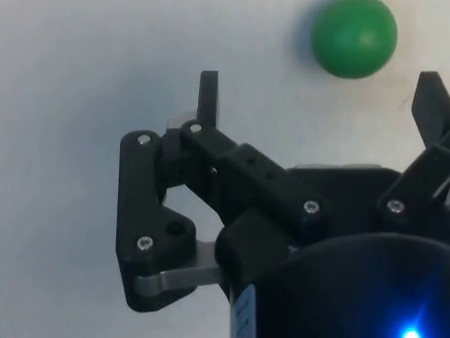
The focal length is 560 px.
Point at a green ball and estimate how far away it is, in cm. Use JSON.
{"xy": [355, 34], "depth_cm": 27.8}
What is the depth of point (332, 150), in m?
0.368
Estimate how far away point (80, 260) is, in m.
0.435
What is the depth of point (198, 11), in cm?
31.4
